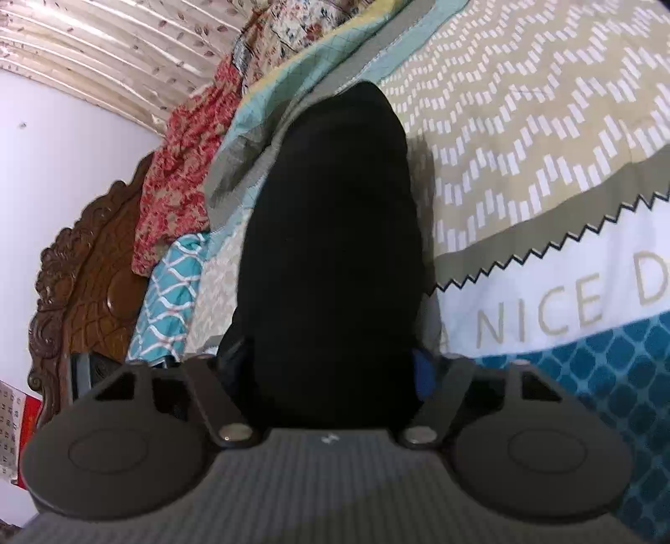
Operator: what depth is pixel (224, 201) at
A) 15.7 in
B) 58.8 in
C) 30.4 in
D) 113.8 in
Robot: C) 30.4 in
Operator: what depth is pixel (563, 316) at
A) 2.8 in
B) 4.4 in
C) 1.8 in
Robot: B) 4.4 in
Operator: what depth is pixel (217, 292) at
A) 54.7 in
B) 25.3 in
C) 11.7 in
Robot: B) 25.3 in
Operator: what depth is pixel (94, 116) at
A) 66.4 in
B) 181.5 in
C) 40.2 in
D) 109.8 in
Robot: C) 40.2 in
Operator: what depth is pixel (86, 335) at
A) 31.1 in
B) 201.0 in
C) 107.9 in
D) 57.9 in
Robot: A) 31.1 in
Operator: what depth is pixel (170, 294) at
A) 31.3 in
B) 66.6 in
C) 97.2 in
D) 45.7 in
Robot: A) 31.3 in
